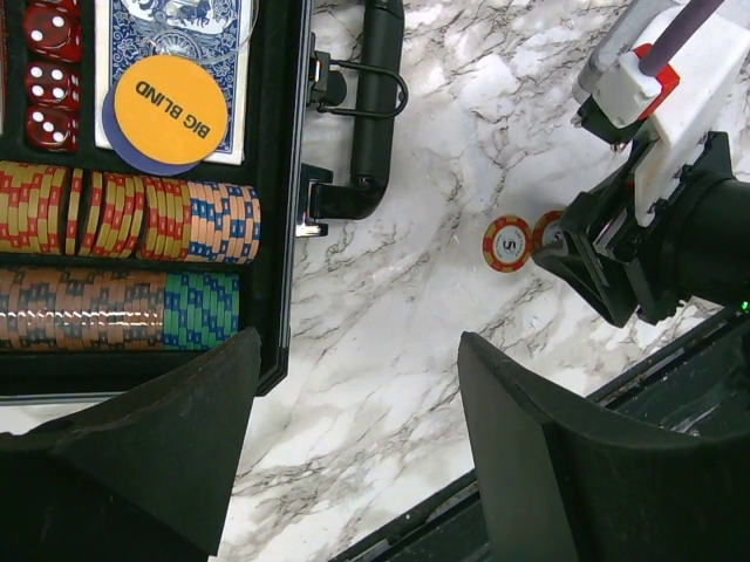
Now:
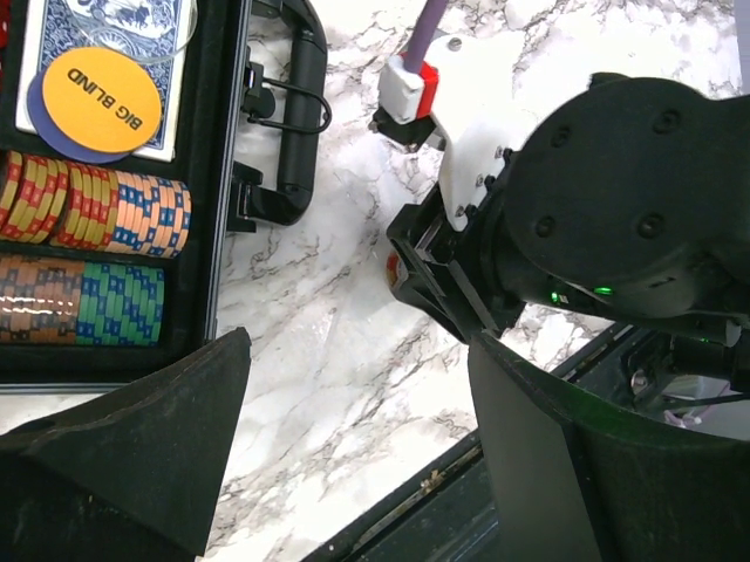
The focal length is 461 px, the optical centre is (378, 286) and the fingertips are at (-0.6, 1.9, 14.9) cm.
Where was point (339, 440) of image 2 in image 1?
[415, 424]
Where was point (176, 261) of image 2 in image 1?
[250, 268]
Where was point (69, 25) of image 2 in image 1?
[134, 32]
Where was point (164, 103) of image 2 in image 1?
[231, 103]
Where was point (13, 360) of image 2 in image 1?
[112, 366]
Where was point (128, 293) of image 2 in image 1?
[206, 305]
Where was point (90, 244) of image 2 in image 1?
[170, 257]
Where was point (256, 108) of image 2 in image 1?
[324, 98]
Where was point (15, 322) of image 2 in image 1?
[111, 336]
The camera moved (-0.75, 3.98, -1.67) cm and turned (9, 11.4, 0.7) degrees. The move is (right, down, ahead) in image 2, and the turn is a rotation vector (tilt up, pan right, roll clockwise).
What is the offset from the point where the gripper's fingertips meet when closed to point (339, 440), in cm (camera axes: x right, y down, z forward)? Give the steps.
Same point in image 1: (415, 424)
Lens distortion: small
Corrected for the turn = (415, 424) rotated by (-9, -11.4, -0.7) degrees = (324, 508)
Parallax in y = 508 − 440 = 68 px
Pixels from centre = 508 − 286 = 222 px
Depth = (focal length × move down − pixels from centre × move ahead) ÷ parallax = (461 × 3.98 − 222 × (-1.67)) ÷ 68 = (1834.78 − (-370.74)) ÷ 68 = 2205.52 ÷ 68 = 32.4 cm
Right of the camera = (x − centre x) × depth ÷ focal length = (339 − 378) × 32.4 ÷ 461 = -2.7 cm
Down from the camera = (y − centre y) × depth ÷ focal length = (440 − 286) × 32.4 ÷ 461 = 10.8 cm
Offset = (right, down, depth) − fingertips = (-2.7, 10.8, 32.4) − (-0.6, 1.9, 14.9) = (-2.1, 8.9, 17.5) cm
Between the fingers? no
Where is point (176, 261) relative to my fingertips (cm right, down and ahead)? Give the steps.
Same point in image 1: (250, 268)
Lens distortion: small
Corrected for the turn = (250, 268) rotated by (-9, -11.4, -0.7) degrees = (143, 345)
Parallax in y = 345 − 261 = 84 px
Pixels from centre = 345 − 286 = 59 px
Depth = (focal length × move down − pixels from centre × move ahead) ÷ parallax = (461 × 3.98 − 59 × (-1.67)) ÷ 84 = (1834.78 − (-98.53)) ÷ 84 = 1933.31 ÷ 84 = 23.0 cm
Right of the camera = (x − centre x) × depth ÷ focal length = (176 − 378) × 23.0 ÷ 461 = -10.1 cm
Down from the camera = (y − centre y) × depth ÷ focal length = (261 − 286) × 23.0 ÷ 461 = -1.2 cm
Offset = (right, down, depth) − fingertips = (-10.1, -1.2, 23.0) − (-0.6, 1.9, 14.9) = (-9.5, -3.1, 8.1) cm
Between the fingers? no
